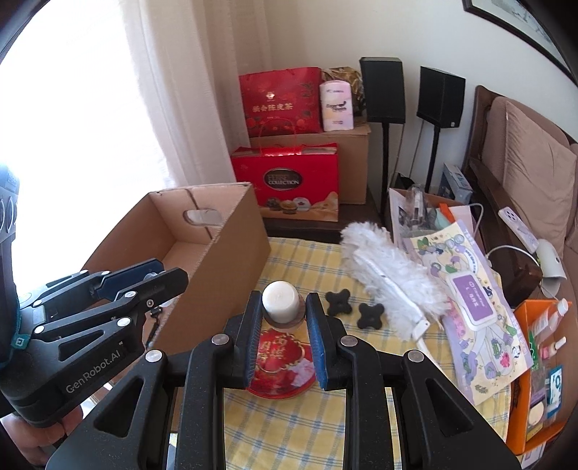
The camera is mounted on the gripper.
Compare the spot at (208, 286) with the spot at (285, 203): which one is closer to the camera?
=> The spot at (208, 286)
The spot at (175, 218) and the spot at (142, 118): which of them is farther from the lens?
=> The spot at (175, 218)
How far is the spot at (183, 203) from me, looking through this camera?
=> 382 mm
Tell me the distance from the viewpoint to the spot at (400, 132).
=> 793 mm
